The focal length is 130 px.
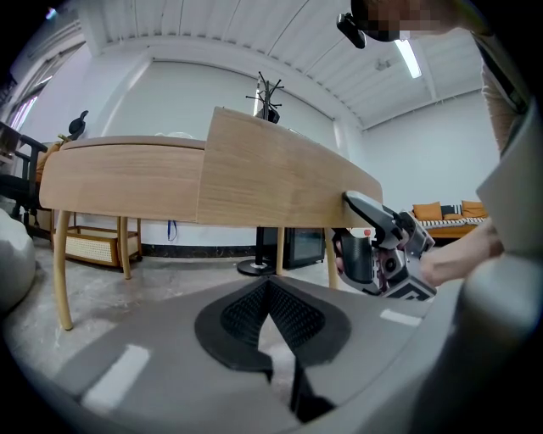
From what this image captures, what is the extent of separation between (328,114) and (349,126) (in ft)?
1.915

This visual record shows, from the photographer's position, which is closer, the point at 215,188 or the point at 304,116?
the point at 215,188

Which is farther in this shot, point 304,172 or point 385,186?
point 385,186

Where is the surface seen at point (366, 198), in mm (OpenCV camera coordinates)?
(148, -26, 167)

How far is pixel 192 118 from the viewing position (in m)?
1.100

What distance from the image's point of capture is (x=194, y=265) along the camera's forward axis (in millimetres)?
795

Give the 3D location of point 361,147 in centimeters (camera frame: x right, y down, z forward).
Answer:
(221.2, -163.3, 247.5)

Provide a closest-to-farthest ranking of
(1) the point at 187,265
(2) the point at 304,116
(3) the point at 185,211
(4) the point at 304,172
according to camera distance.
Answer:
(4) the point at 304,172, (3) the point at 185,211, (1) the point at 187,265, (2) the point at 304,116

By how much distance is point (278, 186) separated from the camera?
5.54 inches

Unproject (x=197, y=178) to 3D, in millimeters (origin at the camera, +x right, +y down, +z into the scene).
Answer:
(-115, -59, 184)

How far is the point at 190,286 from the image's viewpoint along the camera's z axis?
525 mm

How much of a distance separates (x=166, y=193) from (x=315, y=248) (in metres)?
1.018

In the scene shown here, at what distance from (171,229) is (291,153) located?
110.5cm

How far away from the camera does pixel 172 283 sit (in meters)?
0.508

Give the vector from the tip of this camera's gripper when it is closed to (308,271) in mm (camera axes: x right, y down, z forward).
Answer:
(258, 334, 710)

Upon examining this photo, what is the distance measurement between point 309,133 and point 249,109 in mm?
1057

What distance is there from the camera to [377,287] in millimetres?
139

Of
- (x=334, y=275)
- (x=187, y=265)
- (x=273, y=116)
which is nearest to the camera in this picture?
(x=334, y=275)

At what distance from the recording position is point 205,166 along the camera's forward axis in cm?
10.7

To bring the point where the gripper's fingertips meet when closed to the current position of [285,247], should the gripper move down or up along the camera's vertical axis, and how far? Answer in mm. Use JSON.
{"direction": "down", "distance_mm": 175}

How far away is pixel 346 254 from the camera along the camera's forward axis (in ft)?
0.581

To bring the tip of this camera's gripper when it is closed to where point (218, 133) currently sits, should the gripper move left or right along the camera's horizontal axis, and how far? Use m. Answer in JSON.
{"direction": "left", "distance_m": 0.058}

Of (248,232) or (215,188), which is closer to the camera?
(215,188)

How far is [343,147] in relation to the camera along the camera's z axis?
2.196m

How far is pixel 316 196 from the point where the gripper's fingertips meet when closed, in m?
0.113

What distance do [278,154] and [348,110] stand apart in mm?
3647

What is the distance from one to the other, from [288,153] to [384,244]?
0.196 m
